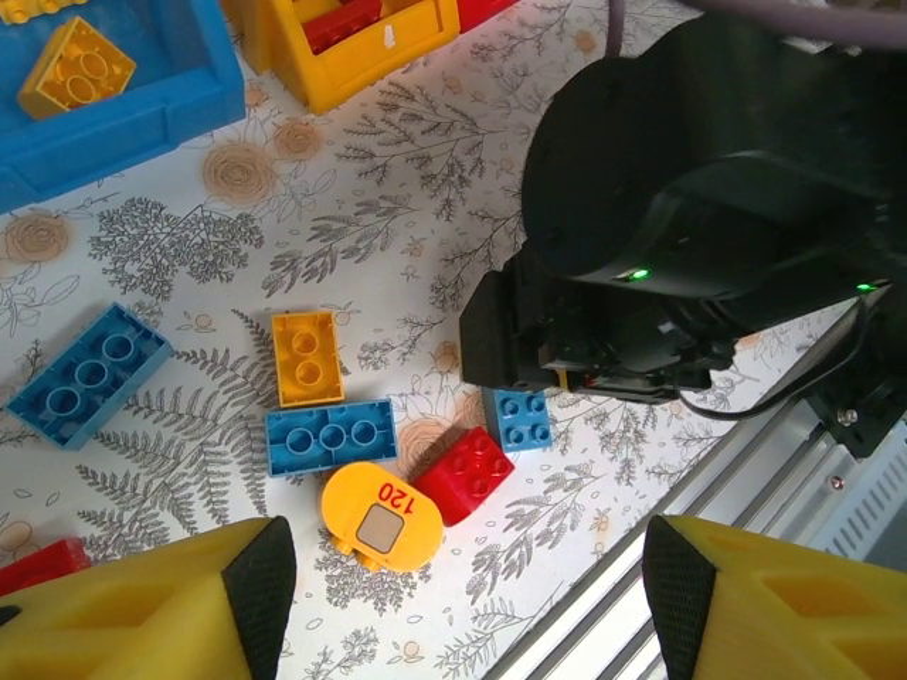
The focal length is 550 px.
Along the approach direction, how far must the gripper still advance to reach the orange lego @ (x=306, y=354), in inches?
7.2 inches

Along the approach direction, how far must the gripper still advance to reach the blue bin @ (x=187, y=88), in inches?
8.7 inches

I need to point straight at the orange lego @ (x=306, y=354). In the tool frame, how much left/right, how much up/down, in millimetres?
Left: 80 millimetres, down: 58 millimetres

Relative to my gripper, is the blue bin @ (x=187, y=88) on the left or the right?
Left

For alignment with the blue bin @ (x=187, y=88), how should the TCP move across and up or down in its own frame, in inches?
Left: 5.3 inches, up: 2.6 inches

